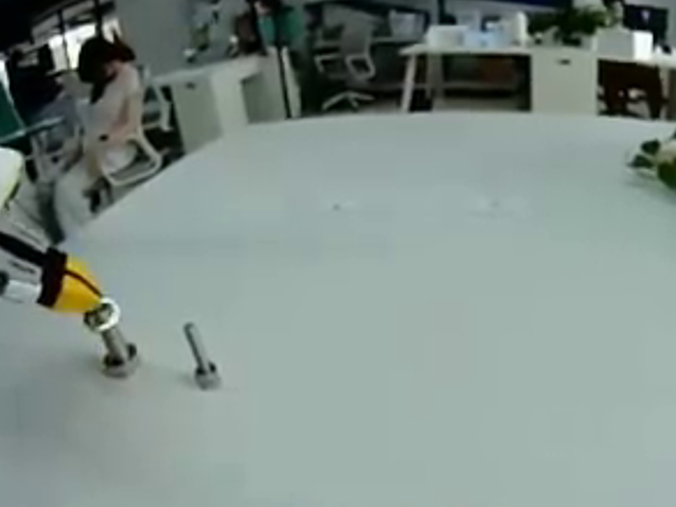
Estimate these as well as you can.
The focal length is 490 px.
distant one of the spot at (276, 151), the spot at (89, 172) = The spot at (89, 172)
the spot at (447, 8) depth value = 491 centimetres
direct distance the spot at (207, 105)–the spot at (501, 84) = 287 centimetres
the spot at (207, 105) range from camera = 356 centimetres
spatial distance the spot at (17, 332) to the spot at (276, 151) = 66 centimetres
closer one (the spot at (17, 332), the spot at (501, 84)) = The spot at (17, 332)
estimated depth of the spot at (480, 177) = 74 centimetres
